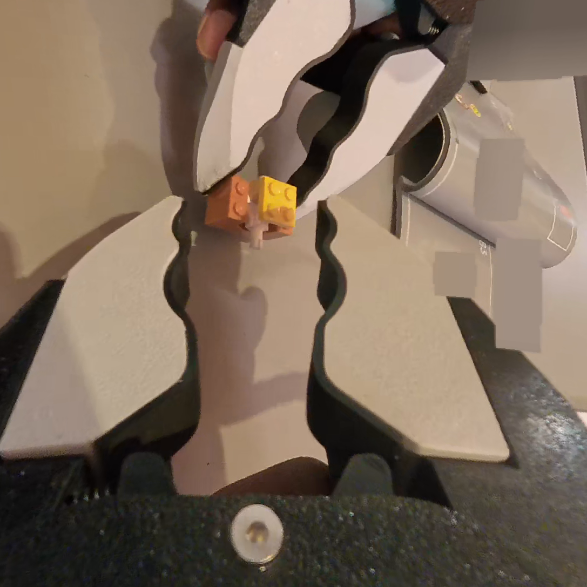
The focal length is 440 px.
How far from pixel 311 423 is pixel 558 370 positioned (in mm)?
309

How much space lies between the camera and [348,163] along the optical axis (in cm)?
17.3

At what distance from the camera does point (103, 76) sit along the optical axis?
0.559 feet

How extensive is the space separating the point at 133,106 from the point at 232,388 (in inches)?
5.07

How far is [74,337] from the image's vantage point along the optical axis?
0.077 metres

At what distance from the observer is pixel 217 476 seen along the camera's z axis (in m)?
0.174

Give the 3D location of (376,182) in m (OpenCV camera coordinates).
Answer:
(0.049, -0.070, 0.261)

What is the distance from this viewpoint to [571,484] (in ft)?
0.219

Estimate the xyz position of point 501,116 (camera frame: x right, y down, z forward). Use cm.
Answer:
(17.1, -15.0, 36.0)

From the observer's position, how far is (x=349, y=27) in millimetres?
140

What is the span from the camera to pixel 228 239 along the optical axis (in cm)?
19.4

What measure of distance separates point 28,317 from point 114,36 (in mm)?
158

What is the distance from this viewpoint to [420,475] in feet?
0.227

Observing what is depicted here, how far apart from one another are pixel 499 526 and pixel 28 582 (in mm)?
55

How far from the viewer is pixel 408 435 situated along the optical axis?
0.229ft

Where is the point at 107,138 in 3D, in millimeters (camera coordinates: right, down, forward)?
(-78, -66, 168)
